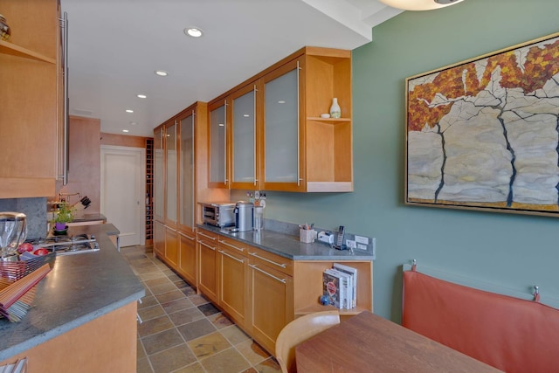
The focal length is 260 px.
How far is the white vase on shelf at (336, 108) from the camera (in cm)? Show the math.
Edge pixels: (335, 97), (335, 118)
True span ≈ 17.5 cm
Apparent span = 118 - 97 = 21 px
Distance from the camera = focal length · true span / apparent span = 260 · 17.5 / 21 = 216.7 cm
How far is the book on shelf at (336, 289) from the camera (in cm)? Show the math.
Edge pixels: (337, 270), (337, 308)
True span ≈ 28.3 cm
Apparent span = 308 - 270 = 38 px
Distance from the camera = focal length · true span / apparent span = 260 · 28.3 / 38 = 193.6 cm
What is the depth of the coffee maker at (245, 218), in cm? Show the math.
Edge pixels: (244, 201), (243, 231)
True span ≈ 33.6 cm
Apparent span = √((244 - 243)² + (231 - 201)²) = 30 px
Distance from the camera = focal length · true span / apparent span = 260 · 33.6 / 30 = 291.2 cm
